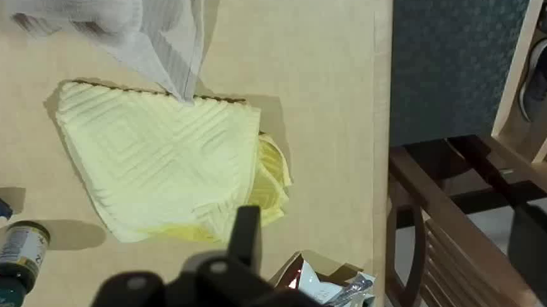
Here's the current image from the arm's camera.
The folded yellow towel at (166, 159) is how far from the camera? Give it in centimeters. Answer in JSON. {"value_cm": 51.6}
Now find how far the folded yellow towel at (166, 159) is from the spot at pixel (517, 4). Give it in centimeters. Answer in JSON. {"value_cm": 71.9}
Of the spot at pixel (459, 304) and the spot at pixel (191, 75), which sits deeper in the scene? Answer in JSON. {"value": "spot at pixel (459, 304)"}
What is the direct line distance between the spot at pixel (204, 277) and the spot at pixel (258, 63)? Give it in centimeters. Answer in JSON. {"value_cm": 43.6}
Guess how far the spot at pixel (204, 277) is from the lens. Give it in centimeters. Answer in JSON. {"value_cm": 11.1}
